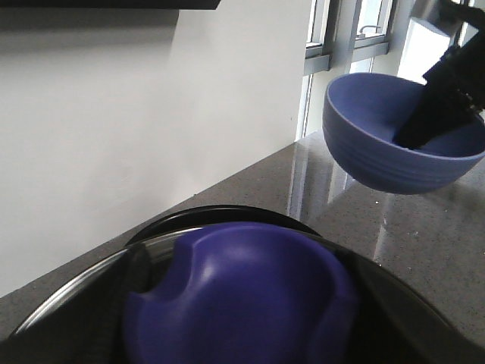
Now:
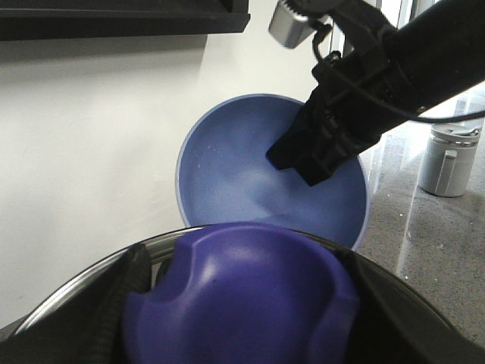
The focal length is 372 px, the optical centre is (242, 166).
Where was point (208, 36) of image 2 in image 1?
[180, 12]
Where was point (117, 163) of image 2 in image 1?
[79, 146]
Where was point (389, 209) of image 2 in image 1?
[365, 196]
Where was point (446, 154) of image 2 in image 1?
hidden
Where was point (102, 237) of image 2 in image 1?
[64, 225]
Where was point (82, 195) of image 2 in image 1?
[40, 180]
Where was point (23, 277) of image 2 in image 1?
out of view
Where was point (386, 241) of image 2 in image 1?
[361, 229]
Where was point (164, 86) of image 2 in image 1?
[131, 65]
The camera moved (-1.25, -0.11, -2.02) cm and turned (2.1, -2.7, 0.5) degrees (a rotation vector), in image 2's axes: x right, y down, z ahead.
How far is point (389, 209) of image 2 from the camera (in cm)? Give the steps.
Match in image 1: (365, 196)
Lens distortion: small
Without the rotation = (365, 196) rotated by (-2.1, 2.7, -0.5) degrees = (386, 209)
Parallax in x = 386 - 389 = -3 px, too small to triangulate
Depth ≈ 67.0 cm
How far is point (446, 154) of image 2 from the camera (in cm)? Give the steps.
Match in image 1: hidden, so can't triangulate
Depth ≈ 68.0 cm
